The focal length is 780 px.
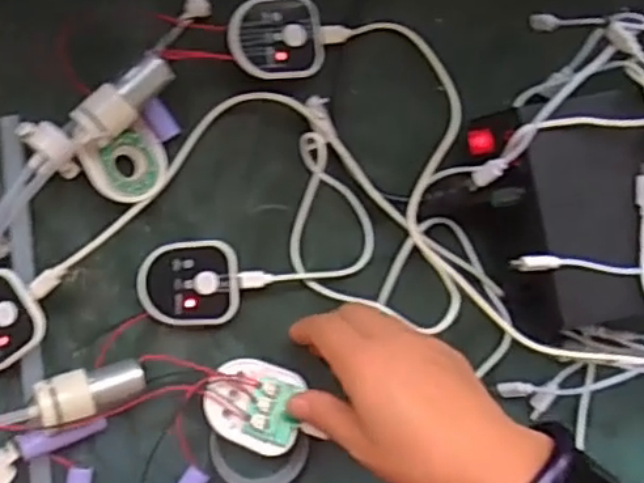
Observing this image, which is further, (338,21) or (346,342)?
(338,21)

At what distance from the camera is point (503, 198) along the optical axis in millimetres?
464

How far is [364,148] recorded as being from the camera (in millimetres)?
512

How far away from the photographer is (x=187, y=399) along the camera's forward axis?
473mm

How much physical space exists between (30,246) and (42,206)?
0.026m

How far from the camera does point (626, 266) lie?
460 millimetres

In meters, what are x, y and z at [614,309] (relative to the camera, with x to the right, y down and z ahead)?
(0.161, 0.036, 0.465)

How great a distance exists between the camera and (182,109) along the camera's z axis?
0.466 m

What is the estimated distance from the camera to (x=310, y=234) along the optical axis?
0.496m

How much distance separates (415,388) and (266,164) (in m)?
0.169

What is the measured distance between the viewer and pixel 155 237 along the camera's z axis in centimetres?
47.1

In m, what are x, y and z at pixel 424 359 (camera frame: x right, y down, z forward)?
(0.050, 0.059, 0.414)

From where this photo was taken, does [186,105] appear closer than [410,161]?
Yes

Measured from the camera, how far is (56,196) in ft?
1.504

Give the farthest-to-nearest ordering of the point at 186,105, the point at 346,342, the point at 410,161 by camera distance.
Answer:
the point at 410,161 > the point at 186,105 > the point at 346,342

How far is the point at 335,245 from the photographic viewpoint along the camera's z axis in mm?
499

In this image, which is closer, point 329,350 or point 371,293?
point 329,350

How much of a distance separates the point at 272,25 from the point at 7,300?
0.736ft

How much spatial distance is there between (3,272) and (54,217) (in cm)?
4.6

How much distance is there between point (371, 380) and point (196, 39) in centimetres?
22.4

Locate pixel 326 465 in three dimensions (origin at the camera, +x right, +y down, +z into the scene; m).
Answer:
(0.000, 0.138, 0.504)

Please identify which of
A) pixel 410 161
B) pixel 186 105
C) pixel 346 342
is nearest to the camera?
pixel 346 342
